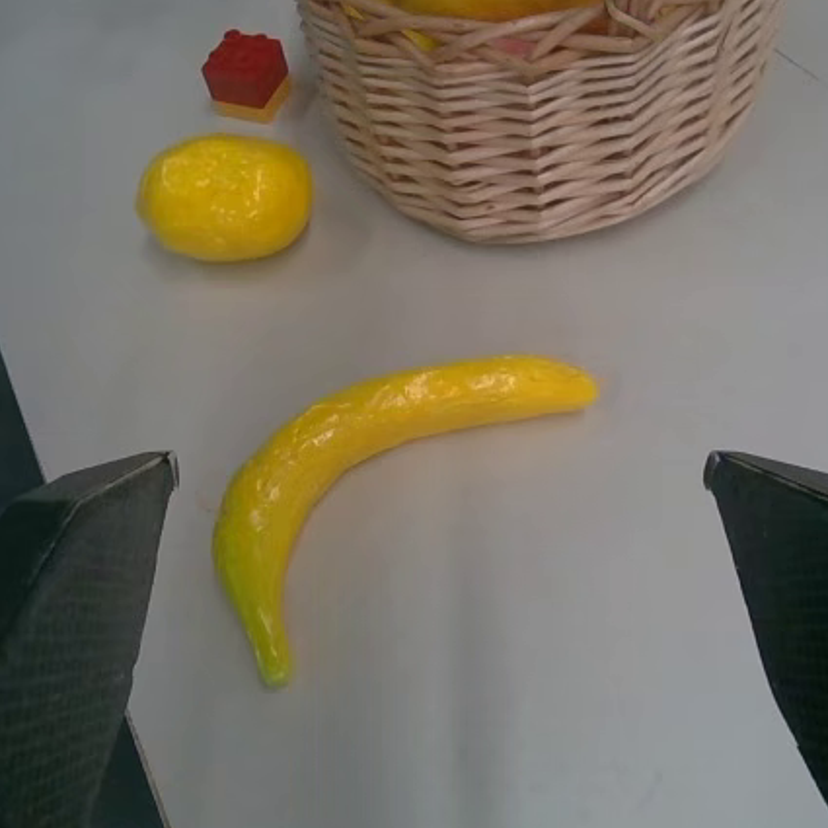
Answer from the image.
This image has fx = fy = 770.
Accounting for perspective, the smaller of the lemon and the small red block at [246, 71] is the small red block.
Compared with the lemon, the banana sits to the right in the photo.
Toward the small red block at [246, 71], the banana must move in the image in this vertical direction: up.
